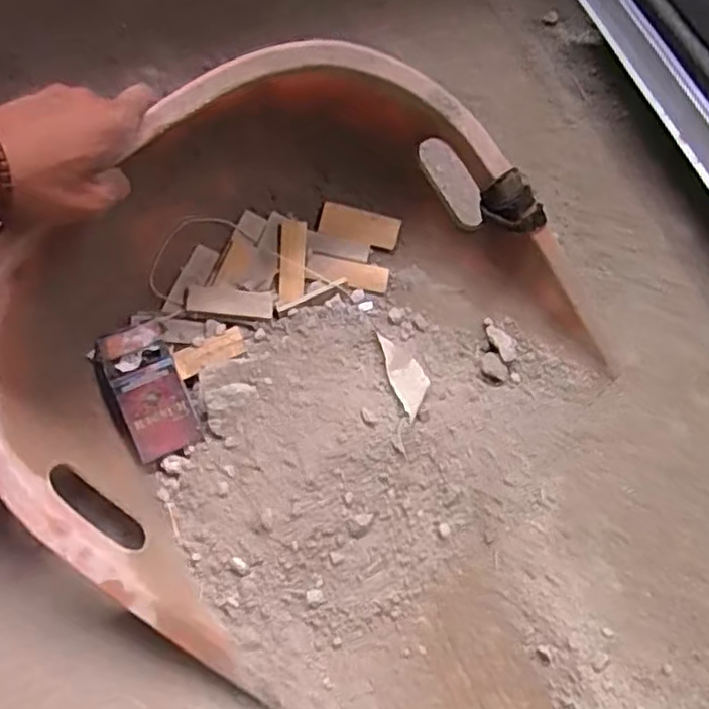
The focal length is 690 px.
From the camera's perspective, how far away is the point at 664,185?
2.168 feet

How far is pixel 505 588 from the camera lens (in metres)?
0.529

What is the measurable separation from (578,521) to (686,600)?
93 millimetres

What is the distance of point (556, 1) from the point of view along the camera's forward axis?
2.561 ft

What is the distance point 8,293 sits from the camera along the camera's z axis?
0.465m

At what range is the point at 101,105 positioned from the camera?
0.410 meters

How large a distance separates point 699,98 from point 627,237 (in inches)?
5.91

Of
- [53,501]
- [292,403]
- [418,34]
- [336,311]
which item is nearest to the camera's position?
[53,501]

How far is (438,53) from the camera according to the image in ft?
2.423

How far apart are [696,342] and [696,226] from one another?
11.9 centimetres

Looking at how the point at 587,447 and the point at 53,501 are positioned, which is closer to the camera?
the point at 53,501

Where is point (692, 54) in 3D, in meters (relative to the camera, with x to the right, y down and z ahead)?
(0.319, -0.284, 0.652)

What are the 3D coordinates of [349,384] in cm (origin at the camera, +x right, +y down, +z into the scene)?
(-0.4, 2.3, 53.1)

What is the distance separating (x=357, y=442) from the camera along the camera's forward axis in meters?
0.503

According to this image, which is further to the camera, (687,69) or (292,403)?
(687,69)

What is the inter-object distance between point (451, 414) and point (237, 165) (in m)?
0.265

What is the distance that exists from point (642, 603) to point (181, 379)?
39.0cm

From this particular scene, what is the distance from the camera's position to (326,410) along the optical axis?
515 millimetres

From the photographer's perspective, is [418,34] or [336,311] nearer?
[336,311]

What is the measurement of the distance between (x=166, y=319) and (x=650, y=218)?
45.2cm

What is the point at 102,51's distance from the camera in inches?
33.48

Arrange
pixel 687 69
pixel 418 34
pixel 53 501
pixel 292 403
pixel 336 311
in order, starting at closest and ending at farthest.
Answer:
pixel 53 501 < pixel 292 403 < pixel 336 311 < pixel 687 69 < pixel 418 34

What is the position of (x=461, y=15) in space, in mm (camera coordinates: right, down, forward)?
(119, -378, 763)
